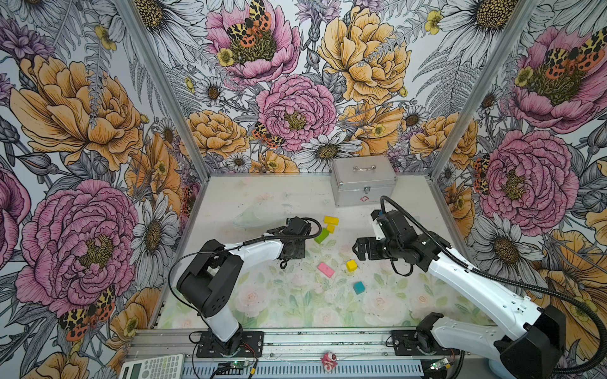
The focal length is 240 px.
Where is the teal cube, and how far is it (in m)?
(359, 287), 0.863 m
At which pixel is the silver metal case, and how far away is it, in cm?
(362, 180), 101.7 cm
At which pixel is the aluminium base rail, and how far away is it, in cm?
(360, 343), 77.1 cm
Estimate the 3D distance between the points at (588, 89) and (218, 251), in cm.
95.1
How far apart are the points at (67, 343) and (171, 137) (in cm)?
72.4
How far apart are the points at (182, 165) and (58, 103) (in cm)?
53.8
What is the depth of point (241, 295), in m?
0.859
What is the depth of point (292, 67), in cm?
88.1
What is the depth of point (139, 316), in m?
0.797
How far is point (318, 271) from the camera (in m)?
0.914
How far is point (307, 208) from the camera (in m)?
1.101
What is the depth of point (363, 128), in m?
1.073
